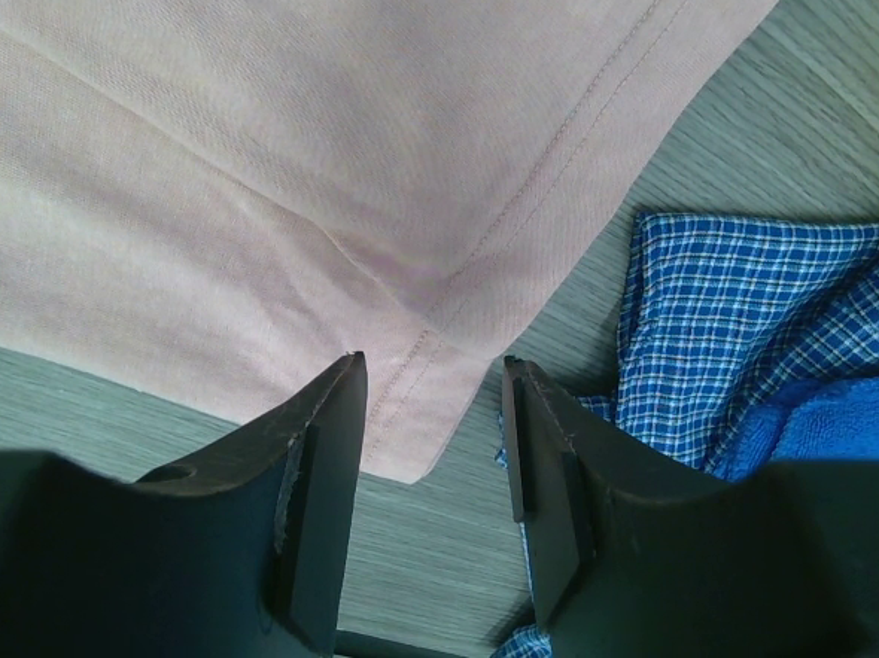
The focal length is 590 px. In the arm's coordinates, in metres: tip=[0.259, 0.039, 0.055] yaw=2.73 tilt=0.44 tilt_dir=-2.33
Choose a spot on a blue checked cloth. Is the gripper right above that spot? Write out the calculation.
Blue checked cloth: pixel (741, 308)
Where the gripper would land: (425, 326)
Error right in the image: about 0.108 m
Error up in the image: about -0.007 m (measured parallel to the ground, though from here the point appears above the landing spot)
Image right, in the arm's axes = (cos(yaw), sin(yaw)) = (cos(2.73), sin(2.73)) = (-0.916, 0.400)
Image up, in the arm's axes = (-sin(yaw), cos(yaw)) = (-0.400, -0.916)
Move = error right * image right + error up * image up = 0.108 * (-0.916, 0.400) + (-0.007) * (-0.400, -0.916) = (-0.096, 0.050) m
Target = tip + move = (0.259, 0.039) + (-0.096, 0.050) = (0.163, 0.089) m
Distance to move = sqrt((-0.096)^2 + 0.050^2) = 0.108 m
Lined up (within 0.02 m)? 0.108 >= 0.02, so no
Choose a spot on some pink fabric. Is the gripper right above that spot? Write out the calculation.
Pink fabric: pixel (261, 160)
Where the gripper would land: (425, 326)
Error right in the image: about -0.043 m
Error up in the image: about 0.046 m
Image right, in the arm's axes = (cos(yaw), sin(yaw)) = (cos(2.73), sin(2.73)) = (-0.916, 0.400)
Image up, in the arm's axes = (-sin(yaw), cos(yaw)) = (-0.400, -0.916)
Move = error right * image right + error up * image up = -0.043 * (-0.916, 0.400) + 0.046 * (-0.400, -0.916) = (0.021, -0.059) m
Target = tip + move = (0.259, 0.039) + (0.021, -0.059) = (0.280, -0.020) m
Distance to move = sqrt(0.021^2 + (-0.059)^2) = 0.063 m
Lined up (within 0.02 m)? 0.063 >= 0.02, so no
